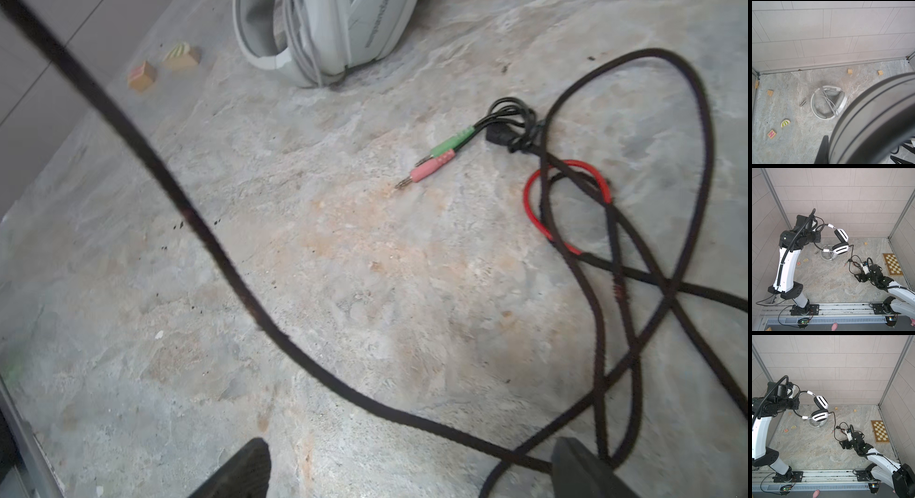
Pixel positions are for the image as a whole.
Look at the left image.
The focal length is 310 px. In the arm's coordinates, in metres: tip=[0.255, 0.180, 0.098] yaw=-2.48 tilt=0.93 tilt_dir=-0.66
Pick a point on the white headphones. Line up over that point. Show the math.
White headphones: pixel (336, 19)
Spot straight below the gripper: (457, 443)
Offset right in the image ≈ -0.060 m
Offset up in the image ≈ 0.271 m
Image right, in the arm's axes = (cos(yaw), sin(yaw)) = (cos(-2.48), sin(-2.48)) = (-0.789, -0.614)
Image up, in the arm's axes = (-sin(yaw), cos(yaw)) = (0.614, -0.789)
Move = offset right * image right + offset up * image up = -0.060 * (-0.789, -0.614) + 0.271 * (0.614, -0.789) = (0.214, -0.177) m
New position = tip + move = (0.255, 0.180) + (0.214, -0.177) = (0.469, 0.003) m
Length of the move = sqrt(0.214^2 + (-0.177)^2) = 0.278 m
Lined up before the move (within 0.02 m)? 0.278 >= 0.02, so no
